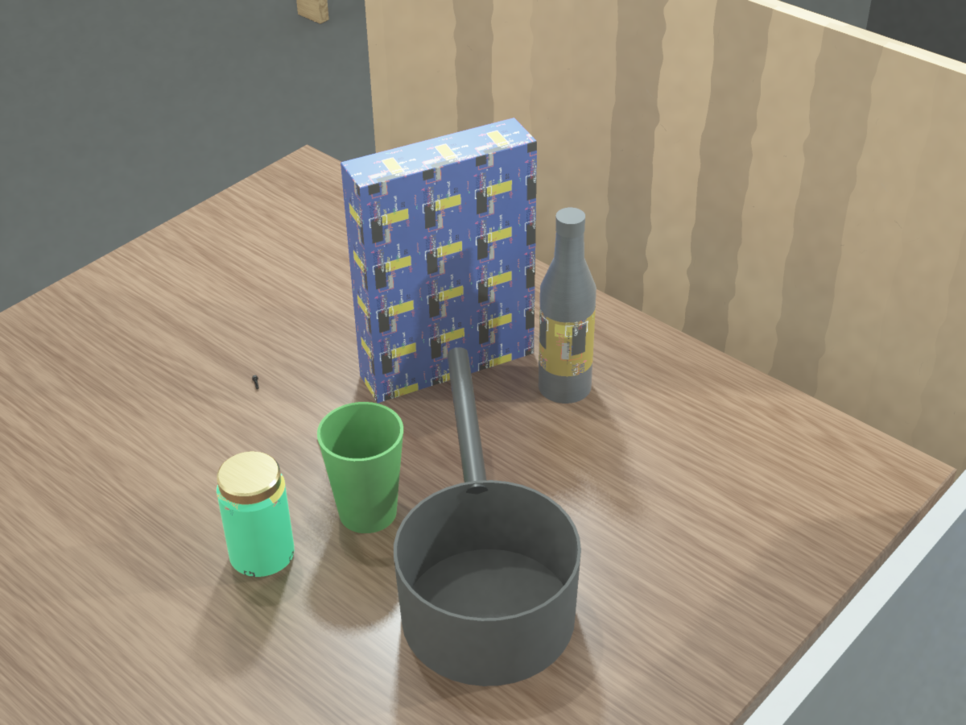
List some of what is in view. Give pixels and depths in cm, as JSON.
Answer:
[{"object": "pot", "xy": [485, 567], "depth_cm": 136.0}, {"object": "bottle", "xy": [567, 315], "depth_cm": 146.6}]

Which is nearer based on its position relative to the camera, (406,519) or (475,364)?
(406,519)

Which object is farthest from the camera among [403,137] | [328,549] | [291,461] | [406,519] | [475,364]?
[403,137]

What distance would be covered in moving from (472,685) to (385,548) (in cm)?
18.9

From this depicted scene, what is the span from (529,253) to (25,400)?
1.933ft

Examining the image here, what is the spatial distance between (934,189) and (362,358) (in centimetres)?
64.4

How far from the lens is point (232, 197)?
6.136 feet

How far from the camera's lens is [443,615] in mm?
1204

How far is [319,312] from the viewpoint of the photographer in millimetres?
1677

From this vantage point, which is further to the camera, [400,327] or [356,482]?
[400,327]

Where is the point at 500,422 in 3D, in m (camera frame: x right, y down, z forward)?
(0.019, 0.066, 1.525)

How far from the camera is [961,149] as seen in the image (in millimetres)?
1432

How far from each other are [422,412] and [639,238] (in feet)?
1.468

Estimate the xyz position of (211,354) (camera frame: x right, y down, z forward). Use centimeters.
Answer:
(-31.7, -1.0, 162.0)

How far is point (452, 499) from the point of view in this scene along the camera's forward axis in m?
1.326

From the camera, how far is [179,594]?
4.411 ft

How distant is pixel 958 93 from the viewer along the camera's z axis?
140.3 cm

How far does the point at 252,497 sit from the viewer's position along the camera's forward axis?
1.286 m
